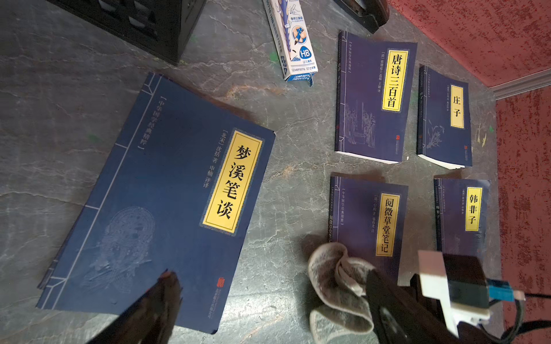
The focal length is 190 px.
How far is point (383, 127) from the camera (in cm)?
32.3
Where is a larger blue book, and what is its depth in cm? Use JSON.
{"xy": [167, 203], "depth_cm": 17.3}
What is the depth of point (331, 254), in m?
0.251
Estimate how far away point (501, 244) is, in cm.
55.6
